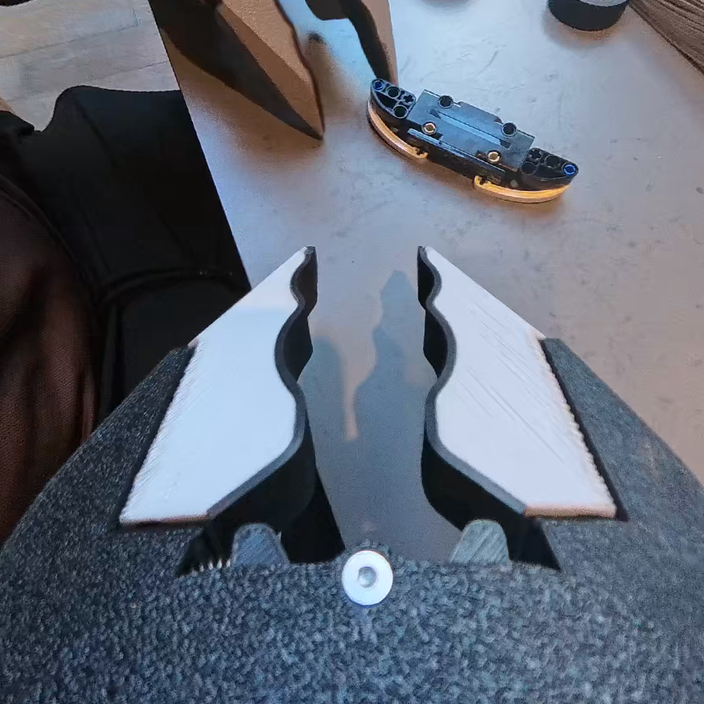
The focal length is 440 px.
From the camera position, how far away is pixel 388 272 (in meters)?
0.18

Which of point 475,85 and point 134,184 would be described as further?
point 134,184

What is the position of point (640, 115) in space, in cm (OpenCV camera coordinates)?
(14.9, -12.2, 20.5)

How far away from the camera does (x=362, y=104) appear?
207 millimetres

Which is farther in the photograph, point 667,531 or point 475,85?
point 475,85

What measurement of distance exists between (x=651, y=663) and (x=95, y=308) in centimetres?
29.8

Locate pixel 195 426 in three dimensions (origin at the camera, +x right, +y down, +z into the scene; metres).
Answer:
(-0.027, 0.012, 0.079)

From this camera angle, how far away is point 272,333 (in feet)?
0.32

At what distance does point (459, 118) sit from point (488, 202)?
41 mm

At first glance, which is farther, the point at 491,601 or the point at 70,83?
the point at 70,83

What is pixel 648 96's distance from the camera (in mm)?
208

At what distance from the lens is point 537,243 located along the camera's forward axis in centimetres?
18.6

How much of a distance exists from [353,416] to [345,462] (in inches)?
0.64

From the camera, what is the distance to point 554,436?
7.5 cm

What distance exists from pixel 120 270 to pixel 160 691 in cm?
28.7

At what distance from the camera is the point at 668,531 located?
6.2 centimetres

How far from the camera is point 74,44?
1105 mm
